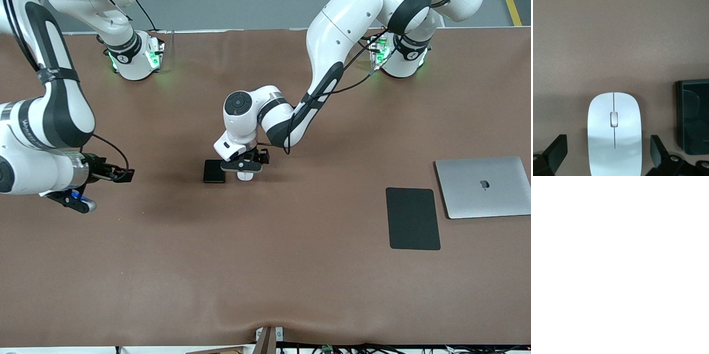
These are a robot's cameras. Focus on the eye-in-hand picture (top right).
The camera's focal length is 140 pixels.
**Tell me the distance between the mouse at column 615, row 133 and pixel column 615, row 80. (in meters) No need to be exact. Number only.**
0.06

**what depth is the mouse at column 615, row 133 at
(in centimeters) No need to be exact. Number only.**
14

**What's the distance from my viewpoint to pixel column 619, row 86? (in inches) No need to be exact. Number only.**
6

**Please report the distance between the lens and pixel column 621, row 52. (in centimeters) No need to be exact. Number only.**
16

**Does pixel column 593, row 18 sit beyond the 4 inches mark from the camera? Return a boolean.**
True

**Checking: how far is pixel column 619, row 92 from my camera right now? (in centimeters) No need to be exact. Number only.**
17

